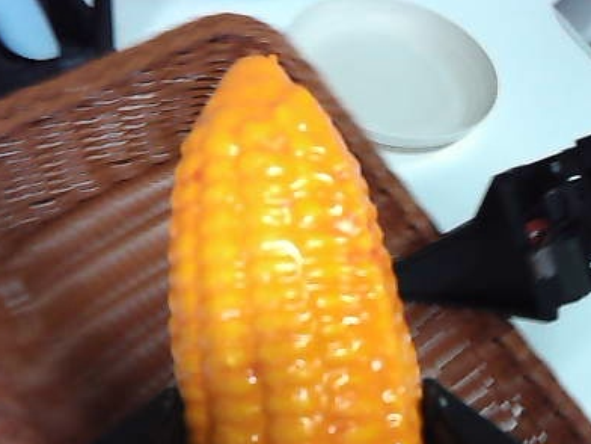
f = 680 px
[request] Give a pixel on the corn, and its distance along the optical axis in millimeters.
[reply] [294, 355], 108 millimeters
